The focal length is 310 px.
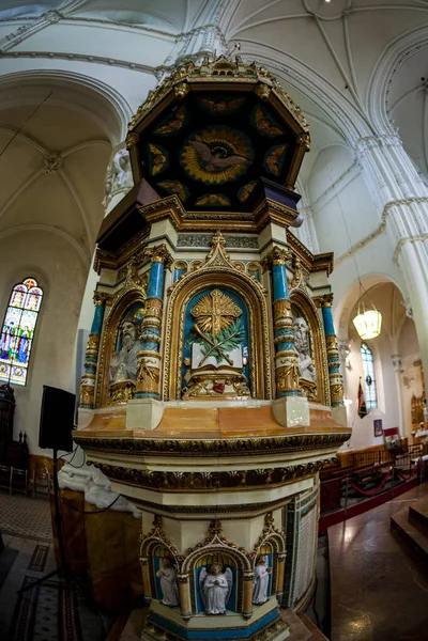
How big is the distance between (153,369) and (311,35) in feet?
44.6

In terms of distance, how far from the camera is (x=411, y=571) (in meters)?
3.49

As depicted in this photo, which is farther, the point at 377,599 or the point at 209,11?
the point at 209,11

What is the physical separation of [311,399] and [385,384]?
14.6m

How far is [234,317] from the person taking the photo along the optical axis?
249cm

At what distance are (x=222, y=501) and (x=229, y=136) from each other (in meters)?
3.06

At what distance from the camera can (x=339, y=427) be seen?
7.90ft

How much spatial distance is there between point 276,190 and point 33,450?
38.0 feet

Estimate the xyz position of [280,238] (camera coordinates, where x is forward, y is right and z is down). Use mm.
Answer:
(2635, 569, -697)

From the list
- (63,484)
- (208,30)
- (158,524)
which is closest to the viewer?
(158,524)

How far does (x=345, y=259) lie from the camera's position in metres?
10.6

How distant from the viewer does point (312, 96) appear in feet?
34.7

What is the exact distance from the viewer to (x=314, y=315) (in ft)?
9.82

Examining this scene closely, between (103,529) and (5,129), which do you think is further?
(5,129)

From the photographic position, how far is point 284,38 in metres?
10.4

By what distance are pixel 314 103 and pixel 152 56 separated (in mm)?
6021

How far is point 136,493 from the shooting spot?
2.14m

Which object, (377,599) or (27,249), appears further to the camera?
(27,249)

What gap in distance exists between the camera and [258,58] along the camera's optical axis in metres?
10.1

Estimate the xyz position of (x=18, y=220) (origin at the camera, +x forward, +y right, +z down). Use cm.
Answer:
(1195, -754, -386)

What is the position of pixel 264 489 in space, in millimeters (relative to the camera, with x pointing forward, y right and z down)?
(2031, 334, 1113)

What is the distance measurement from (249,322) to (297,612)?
2493 millimetres

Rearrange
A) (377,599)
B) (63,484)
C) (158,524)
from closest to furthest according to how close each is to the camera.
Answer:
(158,524), (377,599), (63,484)
